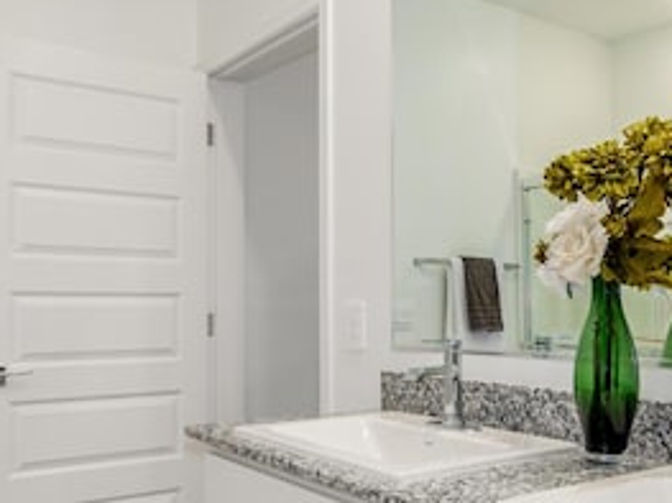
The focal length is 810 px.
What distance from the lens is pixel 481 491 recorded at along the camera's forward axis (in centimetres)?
112

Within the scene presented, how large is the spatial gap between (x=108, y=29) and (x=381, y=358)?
1.69 m

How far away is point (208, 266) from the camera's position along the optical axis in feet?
10.1

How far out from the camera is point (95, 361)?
2.75 metres

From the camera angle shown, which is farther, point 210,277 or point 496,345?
point 210,277

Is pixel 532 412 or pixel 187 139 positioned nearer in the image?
pixel 532 412

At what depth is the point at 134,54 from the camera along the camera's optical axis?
3.05m

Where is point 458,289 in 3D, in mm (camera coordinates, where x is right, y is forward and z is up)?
(284, 1857, -89)

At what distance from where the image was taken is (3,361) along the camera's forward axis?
2570 mm

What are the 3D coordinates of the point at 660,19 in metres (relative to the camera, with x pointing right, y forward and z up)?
(0.59, 1.46, 0.42)

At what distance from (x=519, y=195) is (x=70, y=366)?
1.67m

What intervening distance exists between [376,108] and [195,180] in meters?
1.04

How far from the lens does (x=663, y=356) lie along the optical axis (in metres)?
1.39

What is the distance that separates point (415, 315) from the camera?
79.4 inches

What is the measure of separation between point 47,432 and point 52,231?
655 mm

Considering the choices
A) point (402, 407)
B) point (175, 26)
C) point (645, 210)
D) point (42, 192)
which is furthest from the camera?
point (175, 26)

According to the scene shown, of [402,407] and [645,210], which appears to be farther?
[402,407]

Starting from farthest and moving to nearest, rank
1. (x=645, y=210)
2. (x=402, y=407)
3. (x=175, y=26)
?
(x=175, y=26), (x=402, y=407), (x=645, y=210)

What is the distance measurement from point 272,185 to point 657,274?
2311 mm

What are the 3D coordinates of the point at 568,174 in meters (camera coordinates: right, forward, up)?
(0.40, 1.39, 0.13)

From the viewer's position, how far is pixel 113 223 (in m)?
2.80

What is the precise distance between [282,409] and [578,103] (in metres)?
2.28

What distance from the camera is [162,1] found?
312 centimetres
